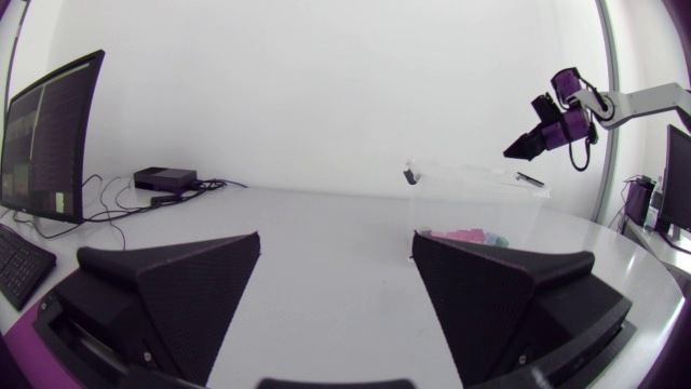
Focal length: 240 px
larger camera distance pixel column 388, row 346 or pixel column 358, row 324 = pixel column 358, row 324
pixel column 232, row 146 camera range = 79.6 centimetres
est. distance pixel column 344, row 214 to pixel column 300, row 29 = 59.9 centimetres
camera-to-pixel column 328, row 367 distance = 21.0 centimetres
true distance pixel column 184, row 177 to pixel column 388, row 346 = 75.7 centimetres
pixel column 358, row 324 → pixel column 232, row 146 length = 71.3 centimetres
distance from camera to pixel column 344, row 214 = 65.7 centimetres
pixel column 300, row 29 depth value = 69.2 centimetres
